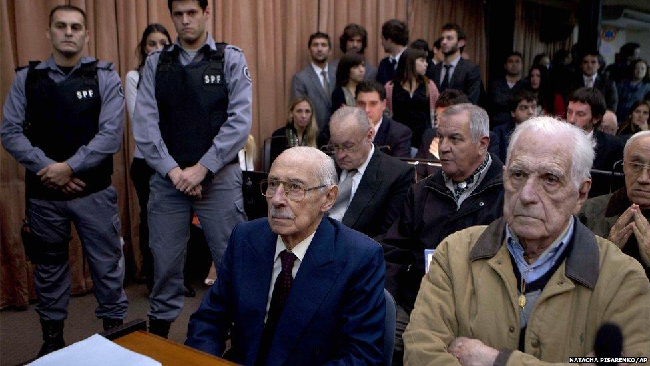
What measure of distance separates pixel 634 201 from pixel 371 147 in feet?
4.12

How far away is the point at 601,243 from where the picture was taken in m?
1.65

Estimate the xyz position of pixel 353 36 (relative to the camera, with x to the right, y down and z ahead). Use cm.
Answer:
(26, -134, 560)

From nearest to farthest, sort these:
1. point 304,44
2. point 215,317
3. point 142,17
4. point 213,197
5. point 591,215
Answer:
1. point 215,317
2. point 591,215
3. point 213,197
4. point 142,17
5. point 304,44

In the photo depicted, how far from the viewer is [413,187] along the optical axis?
8.61 ft

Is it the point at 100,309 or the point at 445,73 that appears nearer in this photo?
the point at 100,309

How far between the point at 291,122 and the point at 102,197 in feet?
6.59

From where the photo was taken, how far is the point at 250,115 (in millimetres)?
3145

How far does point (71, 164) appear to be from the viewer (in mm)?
3090

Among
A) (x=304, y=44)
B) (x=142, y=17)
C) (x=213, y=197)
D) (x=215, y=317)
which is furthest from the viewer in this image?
(x=304, y=44)

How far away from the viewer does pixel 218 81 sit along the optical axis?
10.0 feet

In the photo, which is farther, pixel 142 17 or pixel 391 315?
pixel 142 17

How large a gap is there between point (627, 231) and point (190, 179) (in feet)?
6.16

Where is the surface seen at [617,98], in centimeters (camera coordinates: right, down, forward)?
(343, -99, 721)

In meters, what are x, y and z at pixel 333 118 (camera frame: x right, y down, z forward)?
(0.05, -0.33, 3.18)

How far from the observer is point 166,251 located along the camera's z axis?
3031mm

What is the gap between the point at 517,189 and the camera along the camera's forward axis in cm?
168

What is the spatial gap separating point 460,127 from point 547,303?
117 centimetres

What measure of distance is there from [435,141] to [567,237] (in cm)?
253

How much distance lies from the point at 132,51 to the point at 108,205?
1537 mm

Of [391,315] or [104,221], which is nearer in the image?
[391,315]

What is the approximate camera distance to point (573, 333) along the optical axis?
1.54 m

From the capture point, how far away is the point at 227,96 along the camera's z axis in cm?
310
